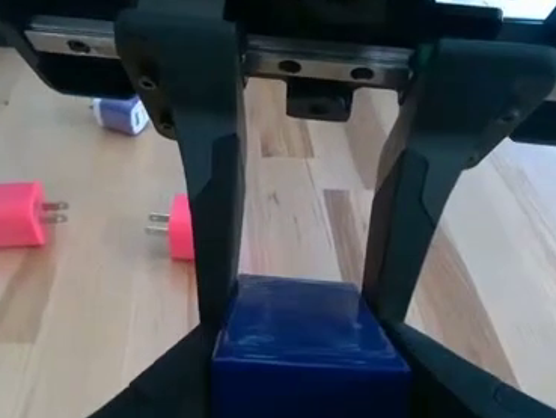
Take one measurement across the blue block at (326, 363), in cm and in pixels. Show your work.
Physical size: about 3.4 cm
Endpoints: (213, 355), (409, 370)
Apparent size = sqrt((409 - 213)^2 + (370 - 355)^2) = 197 px
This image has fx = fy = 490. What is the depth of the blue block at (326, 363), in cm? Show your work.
Distance from the camera = focal length * physical size / apparent size = 490 * 3.4 / 197 = 8.5 cm
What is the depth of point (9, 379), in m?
0.26
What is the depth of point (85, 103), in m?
0.44
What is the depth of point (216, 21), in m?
0.11
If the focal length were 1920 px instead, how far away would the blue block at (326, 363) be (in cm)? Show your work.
Distance from the camera = focal length * physical size / apparent size = 1920 * 3.4 / 197 = 33.1 cm
